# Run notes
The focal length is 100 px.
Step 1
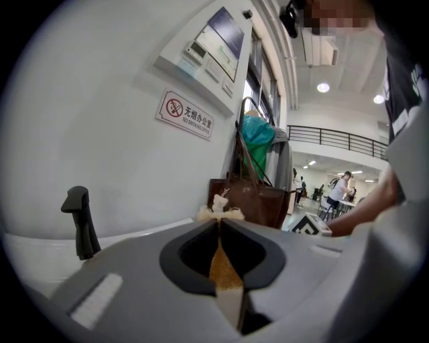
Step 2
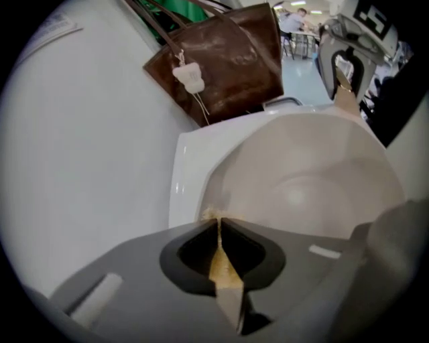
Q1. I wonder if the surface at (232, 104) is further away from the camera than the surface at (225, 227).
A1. Yes.

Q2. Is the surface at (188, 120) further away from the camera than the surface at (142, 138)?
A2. Yes.

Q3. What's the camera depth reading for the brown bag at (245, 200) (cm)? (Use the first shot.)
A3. 42 cm.

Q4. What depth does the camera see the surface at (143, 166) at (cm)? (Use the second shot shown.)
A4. 17 cm.

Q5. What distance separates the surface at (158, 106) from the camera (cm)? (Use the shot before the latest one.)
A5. 26 cm.

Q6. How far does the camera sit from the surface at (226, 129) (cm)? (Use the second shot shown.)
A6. 21 cm.

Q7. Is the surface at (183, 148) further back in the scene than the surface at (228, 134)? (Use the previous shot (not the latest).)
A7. No.

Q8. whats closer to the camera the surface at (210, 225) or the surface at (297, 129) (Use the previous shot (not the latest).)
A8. The surface at (210, 225).

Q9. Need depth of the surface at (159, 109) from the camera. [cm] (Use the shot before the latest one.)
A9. 27 cm.

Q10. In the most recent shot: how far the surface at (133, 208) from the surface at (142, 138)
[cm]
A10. 13 cm.

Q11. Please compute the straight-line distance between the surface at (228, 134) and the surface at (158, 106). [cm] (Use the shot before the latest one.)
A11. 36 cm.

